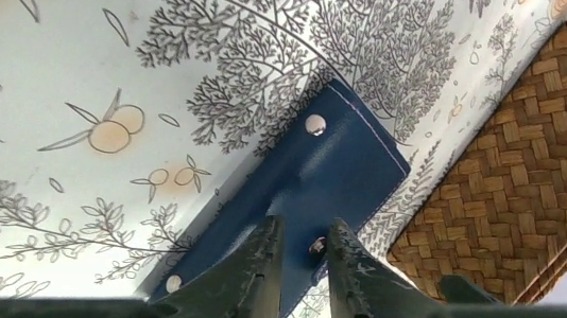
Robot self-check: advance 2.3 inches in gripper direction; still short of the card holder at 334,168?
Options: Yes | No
No
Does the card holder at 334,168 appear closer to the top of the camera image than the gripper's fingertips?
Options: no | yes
yes
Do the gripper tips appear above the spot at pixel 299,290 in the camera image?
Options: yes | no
yes
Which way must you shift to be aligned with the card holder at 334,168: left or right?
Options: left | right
right
